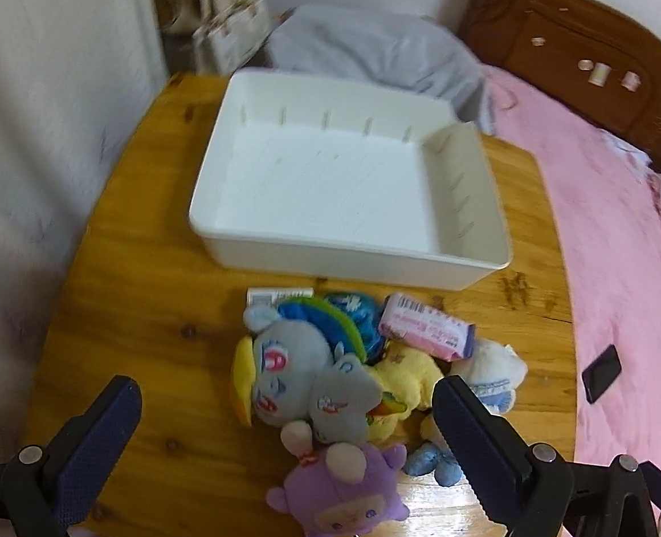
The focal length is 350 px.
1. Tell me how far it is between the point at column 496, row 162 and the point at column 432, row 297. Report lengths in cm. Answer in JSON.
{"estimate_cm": 25.3}
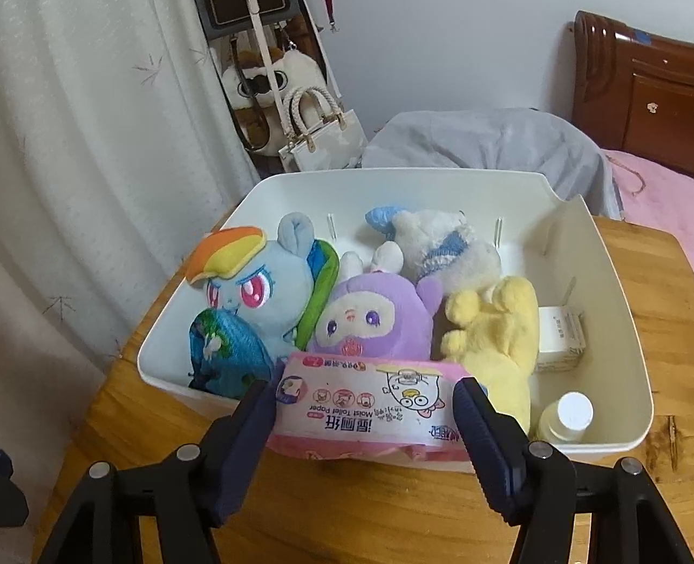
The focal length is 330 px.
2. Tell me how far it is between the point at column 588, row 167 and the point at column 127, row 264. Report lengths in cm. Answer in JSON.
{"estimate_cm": 73.7}
